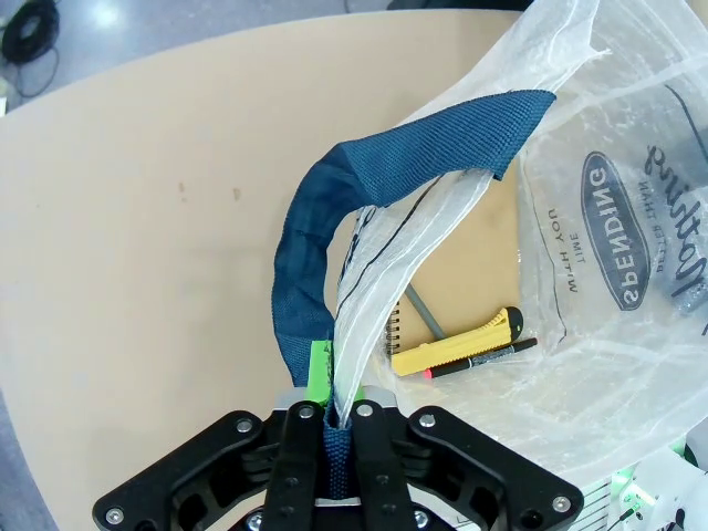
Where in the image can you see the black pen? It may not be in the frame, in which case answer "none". [486, 358]
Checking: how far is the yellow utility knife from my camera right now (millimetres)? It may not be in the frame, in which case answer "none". 371 millimeters
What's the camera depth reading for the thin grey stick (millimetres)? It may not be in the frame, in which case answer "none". 377 millimeters
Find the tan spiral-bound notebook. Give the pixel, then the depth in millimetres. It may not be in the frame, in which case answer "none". [469, 267], 402 millimeters
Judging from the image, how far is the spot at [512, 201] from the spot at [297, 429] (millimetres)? 367 millimeters
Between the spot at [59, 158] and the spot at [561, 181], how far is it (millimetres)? 536 millimeters
